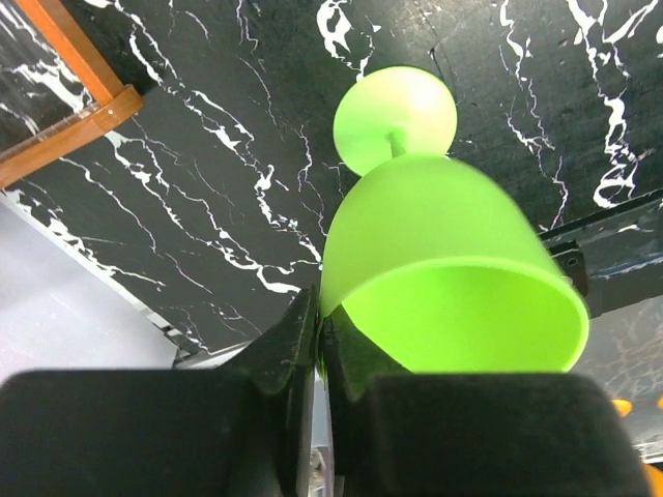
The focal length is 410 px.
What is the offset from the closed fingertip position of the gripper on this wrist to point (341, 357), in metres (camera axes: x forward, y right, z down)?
(-0.063, 0.006, 0.004)

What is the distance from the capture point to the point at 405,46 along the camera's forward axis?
22.0cm

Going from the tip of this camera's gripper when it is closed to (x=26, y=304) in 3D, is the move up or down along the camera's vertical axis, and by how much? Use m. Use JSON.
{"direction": "down", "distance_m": 0.023}

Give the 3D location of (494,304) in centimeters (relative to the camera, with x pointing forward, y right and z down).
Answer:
(15.5, 6.5, 2.1)

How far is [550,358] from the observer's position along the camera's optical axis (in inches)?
5.25

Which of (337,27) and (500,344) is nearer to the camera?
(500,344)

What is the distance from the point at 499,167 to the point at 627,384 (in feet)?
1.245

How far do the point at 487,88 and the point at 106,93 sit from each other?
209mm

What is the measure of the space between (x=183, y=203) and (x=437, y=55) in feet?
0.619

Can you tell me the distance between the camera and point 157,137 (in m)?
0.252

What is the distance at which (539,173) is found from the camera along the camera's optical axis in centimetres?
27.6

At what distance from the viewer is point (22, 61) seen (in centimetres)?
21.9

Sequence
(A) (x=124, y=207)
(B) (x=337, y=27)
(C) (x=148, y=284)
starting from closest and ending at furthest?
(B) (x=337, y=27)
(A) (x=124, y=207)
(C) (x=148, y=284)

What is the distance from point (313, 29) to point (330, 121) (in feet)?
0.173

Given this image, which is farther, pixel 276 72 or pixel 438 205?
pixel 276 72

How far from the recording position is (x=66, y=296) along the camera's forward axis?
351mm

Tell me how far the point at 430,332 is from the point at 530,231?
60 millimetres

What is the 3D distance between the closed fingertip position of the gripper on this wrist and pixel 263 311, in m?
0.225

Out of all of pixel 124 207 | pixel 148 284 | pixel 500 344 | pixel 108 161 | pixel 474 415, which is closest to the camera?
pixel 474 415

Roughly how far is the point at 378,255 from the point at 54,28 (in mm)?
187

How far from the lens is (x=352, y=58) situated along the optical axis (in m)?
0.224

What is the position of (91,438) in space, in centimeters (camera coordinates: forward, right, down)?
(3.1, -1.8, 1.4)

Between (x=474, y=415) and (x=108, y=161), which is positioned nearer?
(x=474, y=415)

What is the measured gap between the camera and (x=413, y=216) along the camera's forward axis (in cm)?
11.6

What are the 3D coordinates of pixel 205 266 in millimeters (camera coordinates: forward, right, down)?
(327, -95, 12)

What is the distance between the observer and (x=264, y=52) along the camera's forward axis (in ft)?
0.724

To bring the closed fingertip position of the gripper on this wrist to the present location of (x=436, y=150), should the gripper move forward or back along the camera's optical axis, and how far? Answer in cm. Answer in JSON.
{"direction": "forward", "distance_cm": 9.9}
